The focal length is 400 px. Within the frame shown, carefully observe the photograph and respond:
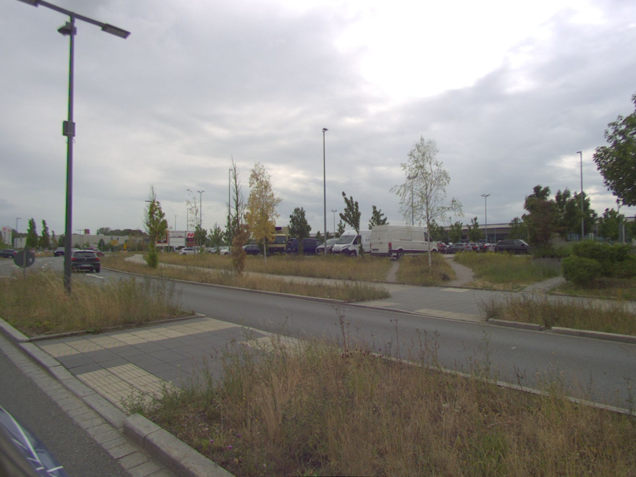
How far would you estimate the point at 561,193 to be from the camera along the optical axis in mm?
35516

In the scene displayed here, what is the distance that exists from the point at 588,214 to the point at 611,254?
3197cm

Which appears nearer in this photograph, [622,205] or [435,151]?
[622,205]

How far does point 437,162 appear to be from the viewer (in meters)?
18.7

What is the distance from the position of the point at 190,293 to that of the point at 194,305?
3564 millimetres

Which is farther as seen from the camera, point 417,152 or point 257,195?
point 257,195

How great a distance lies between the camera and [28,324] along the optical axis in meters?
7.31

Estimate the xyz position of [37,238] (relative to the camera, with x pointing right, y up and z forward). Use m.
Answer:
(-50.51, 0.04, 74.11)

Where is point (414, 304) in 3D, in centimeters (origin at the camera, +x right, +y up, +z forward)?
(268, -178, 1089)

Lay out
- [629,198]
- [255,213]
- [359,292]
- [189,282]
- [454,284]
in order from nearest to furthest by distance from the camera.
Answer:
1. [359,292]
2. [629,198]
3. [454,284]
4. [189,282]
5. [255,213]

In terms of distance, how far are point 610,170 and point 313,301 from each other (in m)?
11.2

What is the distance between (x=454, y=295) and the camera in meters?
13.1

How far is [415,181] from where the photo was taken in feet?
63.3

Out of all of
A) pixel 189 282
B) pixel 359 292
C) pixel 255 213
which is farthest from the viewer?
pixel 255 213

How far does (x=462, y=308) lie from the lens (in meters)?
10.2

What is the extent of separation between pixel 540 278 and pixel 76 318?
1582cm

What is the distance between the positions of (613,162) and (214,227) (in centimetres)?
4576

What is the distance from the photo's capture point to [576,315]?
7640 mm

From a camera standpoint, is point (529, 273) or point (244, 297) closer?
point (244, 297)

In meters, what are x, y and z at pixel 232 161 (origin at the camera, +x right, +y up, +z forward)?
(-3.76, 3.28, 17.69)

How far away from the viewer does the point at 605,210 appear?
163ft

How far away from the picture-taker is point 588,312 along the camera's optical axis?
27.7 ft

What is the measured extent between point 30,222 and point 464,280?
80509 millimetres
